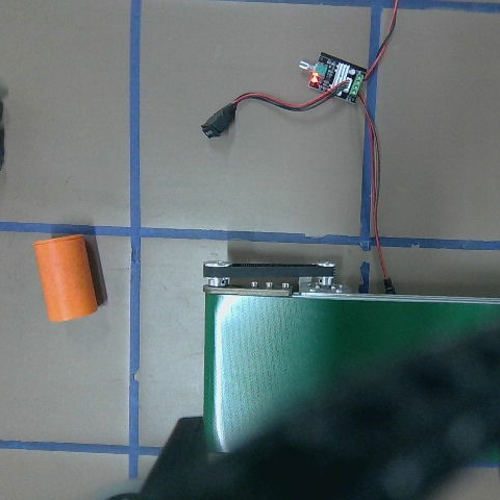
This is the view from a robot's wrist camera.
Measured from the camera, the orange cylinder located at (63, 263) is 47.3 cm away.
